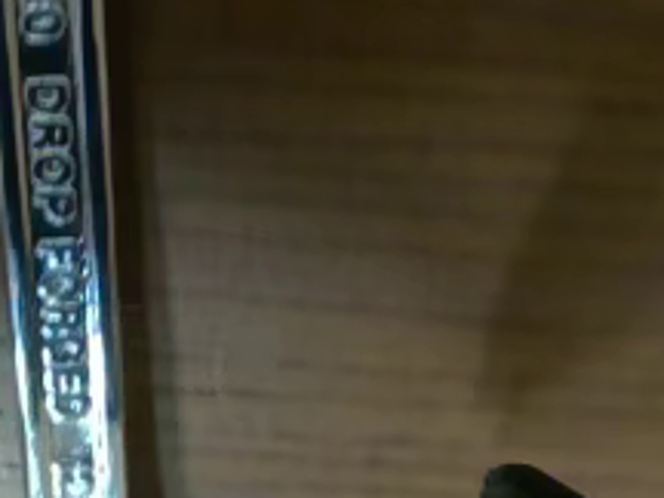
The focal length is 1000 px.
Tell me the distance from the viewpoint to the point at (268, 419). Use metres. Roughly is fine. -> roughly 0.11 m
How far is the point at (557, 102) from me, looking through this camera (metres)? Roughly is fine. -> roughly 0.10 m
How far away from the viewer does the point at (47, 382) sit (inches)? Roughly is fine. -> roughly 4 in
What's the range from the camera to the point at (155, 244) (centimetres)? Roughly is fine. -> roughly 10 cm
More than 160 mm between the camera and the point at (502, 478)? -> no
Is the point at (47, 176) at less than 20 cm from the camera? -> yes
